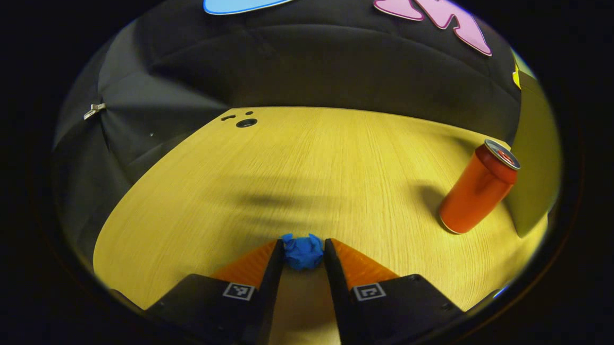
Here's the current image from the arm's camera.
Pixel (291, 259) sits 12.2 cm from the camera.
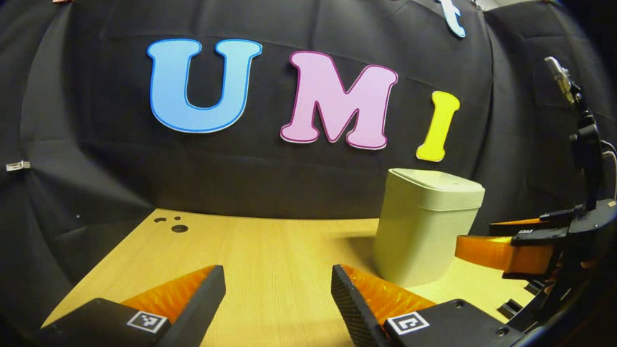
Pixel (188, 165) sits 64.3 cm from the camera.
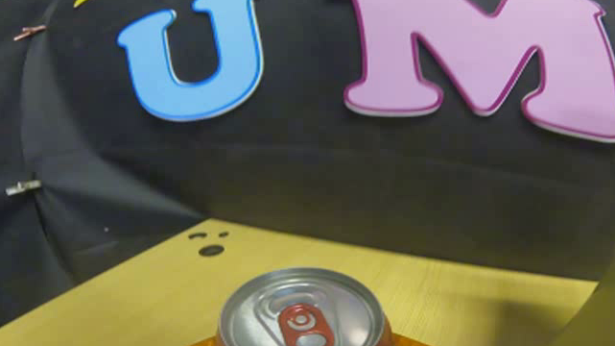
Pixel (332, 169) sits 44.9 cm from the camera.
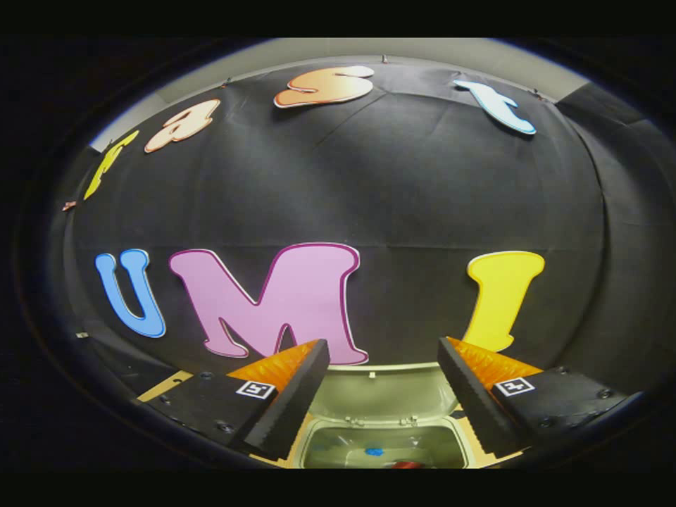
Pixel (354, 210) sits 27.9 cm from the camera.
